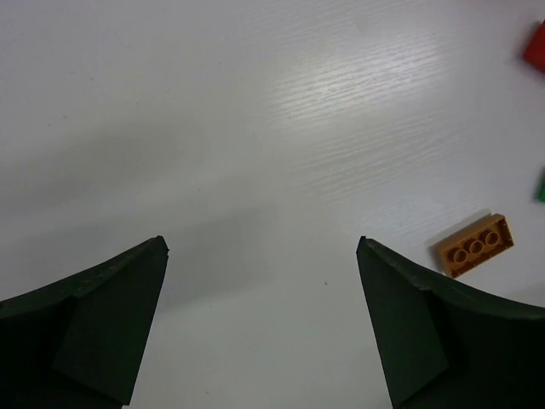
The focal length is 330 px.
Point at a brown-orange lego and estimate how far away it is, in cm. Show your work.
Position in the image: (472, 246)
Opposite edges: (442, 263), (508, 226)
Size in the image = √((508 − 442)² + (263 − 226)²) = 76 px
True size ≈ 6.5 cm
Distance from the camera = focal length × true size ÷ size in the image = 330 × 6.5 ÷ 76 = 28.2 cm
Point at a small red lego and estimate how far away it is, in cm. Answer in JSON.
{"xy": [529, 55], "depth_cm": 26.2}
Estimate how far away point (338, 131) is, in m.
0.260
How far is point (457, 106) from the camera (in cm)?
26.8
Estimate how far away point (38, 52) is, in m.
0.223
